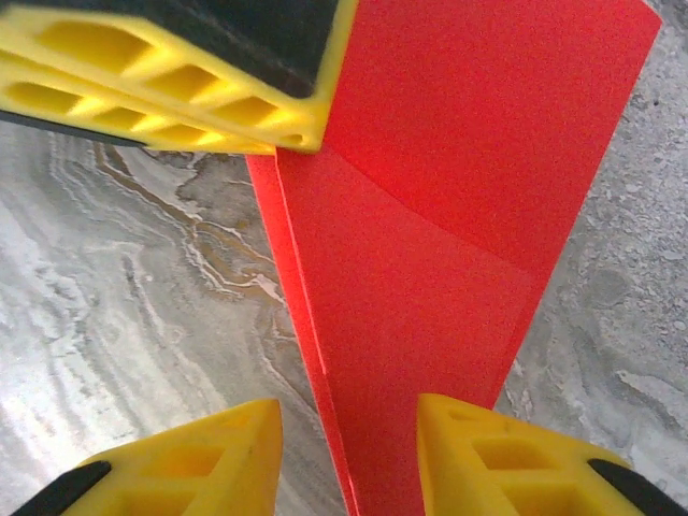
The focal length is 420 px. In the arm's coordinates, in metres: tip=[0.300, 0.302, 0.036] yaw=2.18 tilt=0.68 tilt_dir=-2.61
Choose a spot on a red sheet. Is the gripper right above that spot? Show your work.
Red sheet: pixel (416, 233)
Going straight down, the gripper lands at: (347, 410)
Gap right in the picture ≈ 0.019 m
Gap up in the picture ≈ 0.045 m
Picture right, in the arm's axes = (cos(yaw), sin(yaw)) = (cos(2.18), sin(2.18)) = (-0.572, 0.820)
Picture up, in the arm's axes = (-sin(yaw), cos(yaw)) = (-0.820, -0.572)
Move = gap right × picture right + gap up × picture up = 0.019 × (-0.572, 0.820) + 0.045 × (-0.820, -0.572) = (-0.048, -0.010) m
Target = tip + move = (0.300, 0.302) + (-0.048, -0.010) = (0.252, 0.292) m
Distance to move = √((-0.048)² + (-0.010)²) = 0.049 m
Lined up (within 0.02 m)? 0.049 ≥ 0.02, so no
